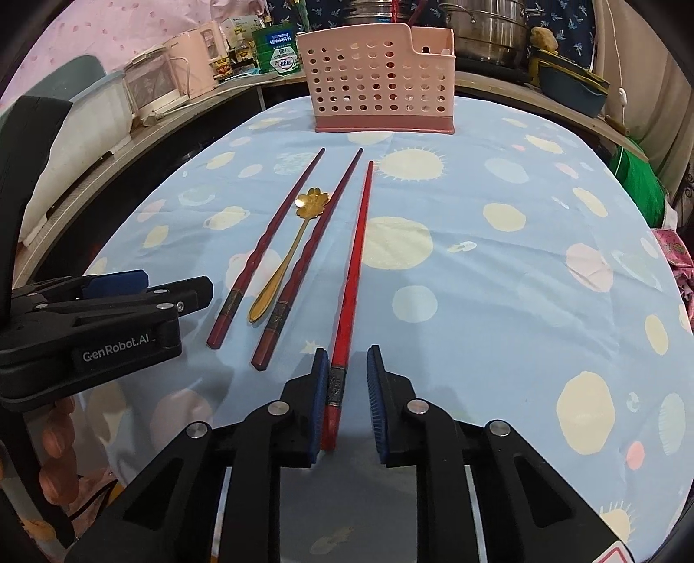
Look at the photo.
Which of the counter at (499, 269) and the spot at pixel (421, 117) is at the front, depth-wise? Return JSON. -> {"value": "counter at (499, 269)"}
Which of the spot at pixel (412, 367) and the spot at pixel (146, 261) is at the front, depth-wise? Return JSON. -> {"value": "spot at pixel (412, 367)"}
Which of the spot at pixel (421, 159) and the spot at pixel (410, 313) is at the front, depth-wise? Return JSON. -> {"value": "spot at pixel (410, 313)"}
